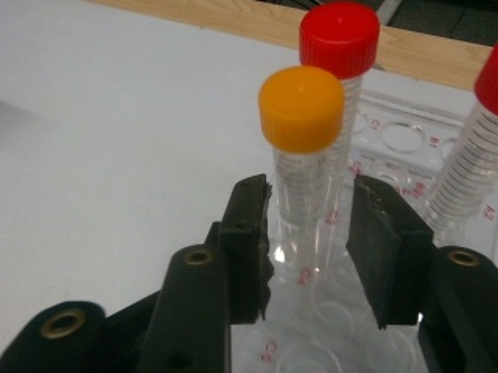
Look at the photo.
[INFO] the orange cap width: 1.9cm
